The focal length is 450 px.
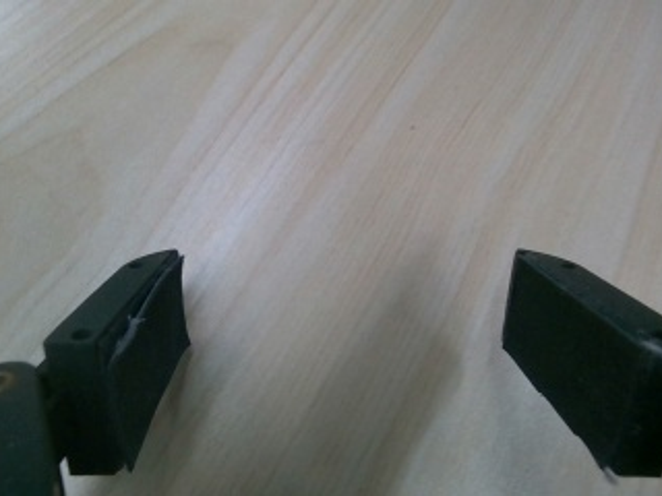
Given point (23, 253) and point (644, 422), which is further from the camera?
point (23, 253)

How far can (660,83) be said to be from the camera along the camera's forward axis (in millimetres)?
166

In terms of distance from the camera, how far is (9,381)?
2.29 inches

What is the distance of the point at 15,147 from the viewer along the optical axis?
11.5 cm

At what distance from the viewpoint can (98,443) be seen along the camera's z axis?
0.211 ft

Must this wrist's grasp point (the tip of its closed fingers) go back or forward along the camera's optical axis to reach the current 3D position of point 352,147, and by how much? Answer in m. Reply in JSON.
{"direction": "forward", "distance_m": 0.020}

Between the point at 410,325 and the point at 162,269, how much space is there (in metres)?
0.07

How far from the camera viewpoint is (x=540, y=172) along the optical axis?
0.14 meters

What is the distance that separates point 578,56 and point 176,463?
0.18m

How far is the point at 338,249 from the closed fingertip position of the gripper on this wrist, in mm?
11

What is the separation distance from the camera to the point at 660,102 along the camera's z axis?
0.16 meters

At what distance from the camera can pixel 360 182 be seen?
130 mm

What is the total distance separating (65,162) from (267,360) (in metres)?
0.08

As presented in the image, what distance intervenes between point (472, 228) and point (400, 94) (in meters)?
0.05

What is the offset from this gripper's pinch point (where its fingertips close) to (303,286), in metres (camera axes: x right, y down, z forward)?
(-0.009, 0.002, 0.003)

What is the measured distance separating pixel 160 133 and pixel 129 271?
0.06m

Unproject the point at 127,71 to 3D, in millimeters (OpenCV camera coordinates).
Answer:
(-60, -52, 128)

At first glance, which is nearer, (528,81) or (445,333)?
(445,333)

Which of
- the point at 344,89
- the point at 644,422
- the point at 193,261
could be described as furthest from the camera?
the point at 344,89

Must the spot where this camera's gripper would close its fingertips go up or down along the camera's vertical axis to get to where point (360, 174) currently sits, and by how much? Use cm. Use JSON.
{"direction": "up", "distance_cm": 2.9}

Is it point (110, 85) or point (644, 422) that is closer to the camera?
point (644, 422)

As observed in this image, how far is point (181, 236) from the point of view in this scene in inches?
4.56

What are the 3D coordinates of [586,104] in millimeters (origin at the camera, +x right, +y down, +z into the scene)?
(85, -48, 155)

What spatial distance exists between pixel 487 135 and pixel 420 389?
0.08 m

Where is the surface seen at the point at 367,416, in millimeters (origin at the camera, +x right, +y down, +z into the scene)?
(9, 41, 110)

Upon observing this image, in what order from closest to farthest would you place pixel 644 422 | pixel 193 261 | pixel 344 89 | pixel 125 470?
pixel 644 422, pixel 125 470, pixel 193 261, pixel 344 89

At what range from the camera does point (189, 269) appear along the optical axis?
4.47 inches
